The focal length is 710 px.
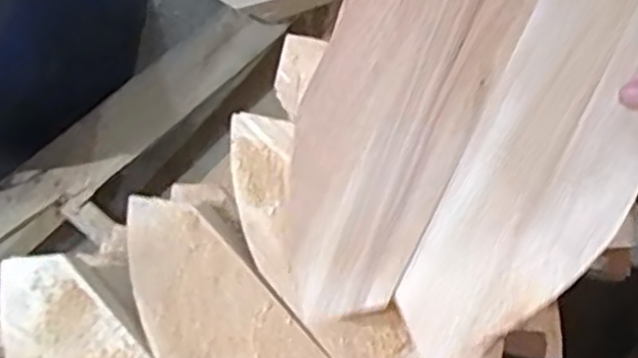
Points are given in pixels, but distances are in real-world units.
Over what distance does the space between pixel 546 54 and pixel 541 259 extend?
4.41 inches

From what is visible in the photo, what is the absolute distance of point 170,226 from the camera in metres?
0.588

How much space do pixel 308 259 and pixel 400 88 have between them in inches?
4.24

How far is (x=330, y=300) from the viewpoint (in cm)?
40.7

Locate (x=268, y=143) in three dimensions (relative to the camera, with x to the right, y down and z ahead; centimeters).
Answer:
(-3.7, -2.9, 59.0)

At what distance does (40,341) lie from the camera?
0.585 meters

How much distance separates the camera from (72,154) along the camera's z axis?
927 millimetres

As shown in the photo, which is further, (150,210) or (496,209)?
(150,210)

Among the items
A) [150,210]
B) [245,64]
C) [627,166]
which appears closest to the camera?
[627,166]

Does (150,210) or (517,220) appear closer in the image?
(517,220)

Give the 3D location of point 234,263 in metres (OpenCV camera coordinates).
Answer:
(-0.061, 0.064, 0.580)

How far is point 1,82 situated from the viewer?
2.976 ft

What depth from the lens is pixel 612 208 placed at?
1.177 feet

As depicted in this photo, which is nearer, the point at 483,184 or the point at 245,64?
the point at 483,184

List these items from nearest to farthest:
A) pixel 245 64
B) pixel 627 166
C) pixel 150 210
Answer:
pixel 627 166
pixel 150 210
pixel 245 64

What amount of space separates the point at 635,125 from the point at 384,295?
0.547 feet

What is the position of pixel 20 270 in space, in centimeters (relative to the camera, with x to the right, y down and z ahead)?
(-22.1, 6.8, 60.6)

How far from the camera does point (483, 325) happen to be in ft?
1.265

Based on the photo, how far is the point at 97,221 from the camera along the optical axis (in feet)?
3.033

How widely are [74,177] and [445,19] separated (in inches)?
25.79

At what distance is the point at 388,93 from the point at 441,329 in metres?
0.134

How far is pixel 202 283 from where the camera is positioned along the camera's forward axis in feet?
1.906

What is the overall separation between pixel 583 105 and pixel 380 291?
0.152 meters
